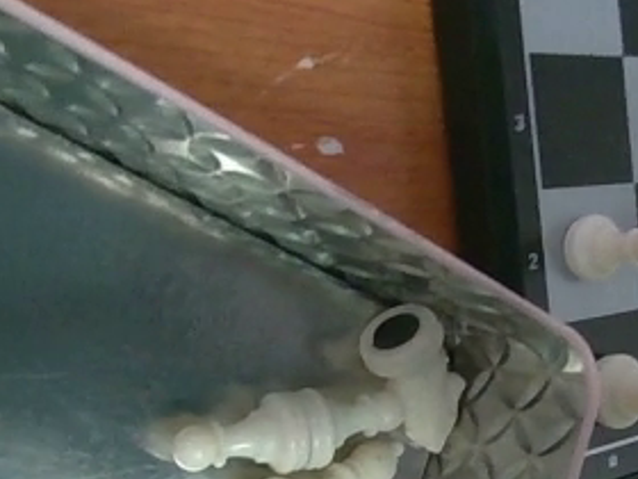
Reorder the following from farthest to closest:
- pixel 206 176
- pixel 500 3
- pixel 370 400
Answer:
pixel 500 3 → pixel 370 400 → pixel 206 176

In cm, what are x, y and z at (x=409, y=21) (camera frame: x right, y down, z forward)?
(2.1, -5.0, 20.9)

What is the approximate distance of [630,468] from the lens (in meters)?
0.214

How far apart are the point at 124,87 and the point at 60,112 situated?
0.029 metres

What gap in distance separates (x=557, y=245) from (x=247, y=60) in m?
0.082

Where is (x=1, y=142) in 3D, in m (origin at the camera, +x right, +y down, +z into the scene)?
(-0.055, -0.017, 0.161)

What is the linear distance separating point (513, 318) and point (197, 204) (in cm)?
6.5

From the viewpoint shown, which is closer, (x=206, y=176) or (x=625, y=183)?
(x=206, y=176)

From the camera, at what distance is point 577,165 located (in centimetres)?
21.1

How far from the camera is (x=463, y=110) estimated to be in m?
0.205

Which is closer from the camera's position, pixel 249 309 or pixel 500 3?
pixel 249 309

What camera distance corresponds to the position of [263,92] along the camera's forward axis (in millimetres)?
190

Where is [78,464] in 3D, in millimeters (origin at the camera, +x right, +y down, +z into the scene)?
(-43, 41, 163)

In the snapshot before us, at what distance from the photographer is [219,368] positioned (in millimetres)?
177

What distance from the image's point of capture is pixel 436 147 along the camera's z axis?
8.29 inches

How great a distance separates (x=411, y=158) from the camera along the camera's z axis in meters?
0.207

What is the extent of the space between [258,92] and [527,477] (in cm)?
9.6

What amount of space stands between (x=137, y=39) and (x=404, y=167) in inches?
2.56

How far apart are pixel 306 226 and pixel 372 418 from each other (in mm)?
44

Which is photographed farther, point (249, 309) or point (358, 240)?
point (249, 309)

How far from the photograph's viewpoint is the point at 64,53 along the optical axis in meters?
0.124

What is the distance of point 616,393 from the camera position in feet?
0.666

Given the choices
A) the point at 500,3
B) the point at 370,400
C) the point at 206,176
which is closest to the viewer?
the point at 206,176
